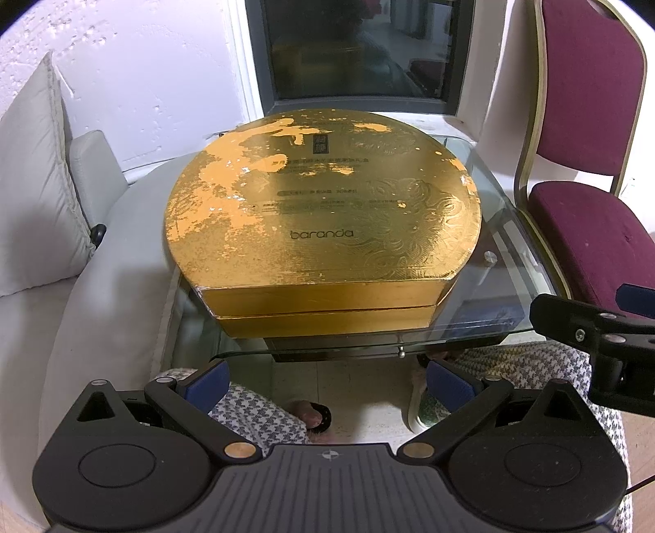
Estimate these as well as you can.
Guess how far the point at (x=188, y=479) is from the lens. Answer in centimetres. 4.6 cm
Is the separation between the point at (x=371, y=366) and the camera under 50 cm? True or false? false
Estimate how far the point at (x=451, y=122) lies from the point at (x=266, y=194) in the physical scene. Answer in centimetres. 56.8 cm
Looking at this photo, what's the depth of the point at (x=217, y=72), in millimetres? 432 mm
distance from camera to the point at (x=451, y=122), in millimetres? 624 mm
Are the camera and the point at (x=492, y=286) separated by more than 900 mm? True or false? false
